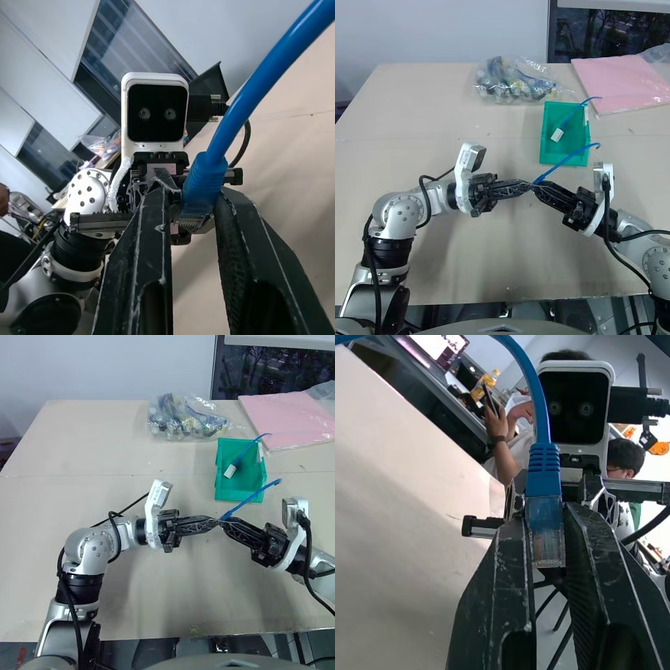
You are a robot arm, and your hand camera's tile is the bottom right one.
### Estimate the distance between the camera and point (497, 579).
6.5 cm.

### Estimate the true distance between point (497, 579) and point (338, 551).
19.7 cm.

### Please identify which of point (338, 551) and point (601, 382) is nearest the camera.
Point (601, 382).

### Could you tell me how far apart point (597, 520) and point (430, 552) really are?
24.0 cm.

### In the actual world, point (601, 382) is how far from point (502, 538)?
13.1 cm.

